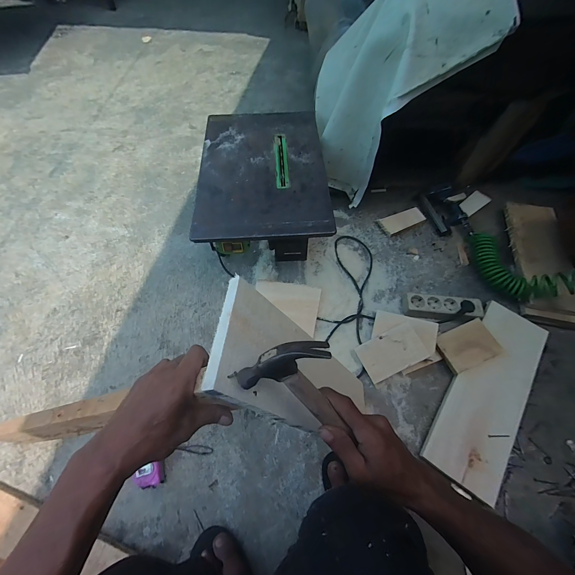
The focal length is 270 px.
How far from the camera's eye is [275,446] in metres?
0.615

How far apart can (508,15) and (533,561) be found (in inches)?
33.79

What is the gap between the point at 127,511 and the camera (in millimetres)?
563

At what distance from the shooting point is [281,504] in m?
0.563

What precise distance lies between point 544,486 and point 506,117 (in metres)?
0.903

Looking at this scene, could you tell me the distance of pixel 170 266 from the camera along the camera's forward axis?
85.4 centimetres

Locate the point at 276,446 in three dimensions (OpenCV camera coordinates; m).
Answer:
(-0.025, 0.357, 0.614)

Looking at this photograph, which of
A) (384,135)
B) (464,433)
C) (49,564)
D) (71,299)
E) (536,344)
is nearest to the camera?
(49,564)

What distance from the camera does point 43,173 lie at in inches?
40.90

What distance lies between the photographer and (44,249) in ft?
2.873

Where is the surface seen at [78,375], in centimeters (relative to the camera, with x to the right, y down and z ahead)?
(-53.2, 22.5, 69.8)

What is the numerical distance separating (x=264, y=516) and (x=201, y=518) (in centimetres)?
12.6

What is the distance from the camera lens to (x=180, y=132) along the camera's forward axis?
117.7cm

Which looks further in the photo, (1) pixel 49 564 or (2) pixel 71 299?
(2) pixel 71 299

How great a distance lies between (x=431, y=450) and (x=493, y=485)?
0.393ft

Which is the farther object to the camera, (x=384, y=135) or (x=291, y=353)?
(x=384, y=135)

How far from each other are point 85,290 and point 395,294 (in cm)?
91.7

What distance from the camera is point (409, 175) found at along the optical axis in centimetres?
96.4

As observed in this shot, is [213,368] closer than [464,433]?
Yes

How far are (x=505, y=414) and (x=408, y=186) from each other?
0.745 metres

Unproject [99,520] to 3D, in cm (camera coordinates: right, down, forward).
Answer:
(-16.4, 20.4, 23.9)

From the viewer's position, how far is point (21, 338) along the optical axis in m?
0.740

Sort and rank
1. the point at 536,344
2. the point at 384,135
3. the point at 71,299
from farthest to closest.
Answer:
the point at 384,135 > the point at 71,299 > the point at 536,344
